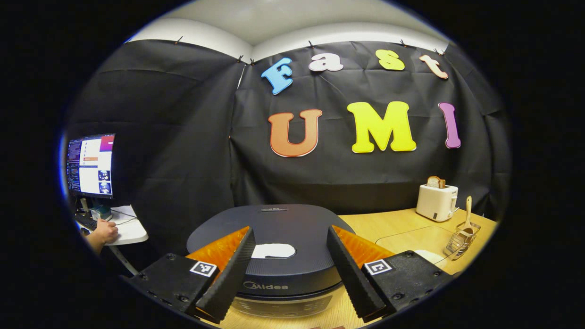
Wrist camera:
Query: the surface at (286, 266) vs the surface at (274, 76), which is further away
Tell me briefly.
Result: Probably the surface at (274, 76).
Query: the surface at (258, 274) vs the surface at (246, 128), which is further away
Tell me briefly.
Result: Probably the surface at (246, 128).
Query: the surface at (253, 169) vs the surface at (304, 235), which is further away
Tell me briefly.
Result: Probably the surface at (253, 169).
